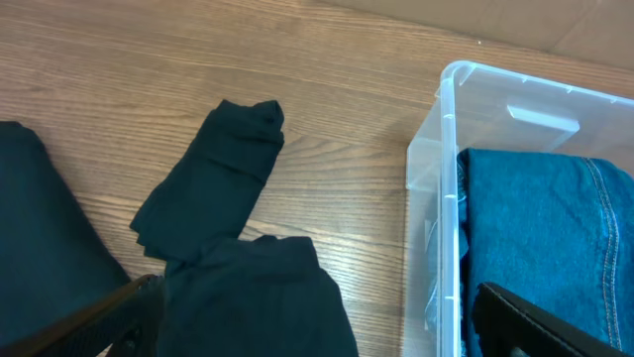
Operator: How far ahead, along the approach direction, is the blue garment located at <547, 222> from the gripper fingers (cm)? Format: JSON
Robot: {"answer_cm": 21.4}
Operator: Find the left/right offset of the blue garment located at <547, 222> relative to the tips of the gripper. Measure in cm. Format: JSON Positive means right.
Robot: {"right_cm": 24.4}
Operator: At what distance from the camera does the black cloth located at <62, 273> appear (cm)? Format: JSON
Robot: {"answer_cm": 27.8}
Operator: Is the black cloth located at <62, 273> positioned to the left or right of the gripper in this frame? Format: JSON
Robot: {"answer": "left"}
